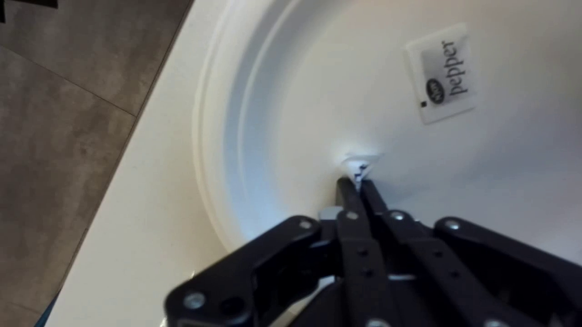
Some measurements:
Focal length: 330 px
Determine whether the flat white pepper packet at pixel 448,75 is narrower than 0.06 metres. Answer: yes
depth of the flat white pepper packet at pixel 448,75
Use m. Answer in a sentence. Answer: The camera sees the flat white pepper packet at pixel 448,75 at a depth of 0.150 metres.
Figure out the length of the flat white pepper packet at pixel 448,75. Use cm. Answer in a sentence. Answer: At its longest, the flat white pepper packet at pixel 448,75 measures roughly 3.9 centimetres.
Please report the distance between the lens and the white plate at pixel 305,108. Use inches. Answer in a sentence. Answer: Along the camera's viewing axis, the white plate at pixel 305,108 is 6.1 inches out.
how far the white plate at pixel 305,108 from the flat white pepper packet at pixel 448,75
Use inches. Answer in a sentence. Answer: A straight line from the white plate at pixel 305,108 to the flat white pepper packet at pixel 448,75 would be 2.6 inches long.
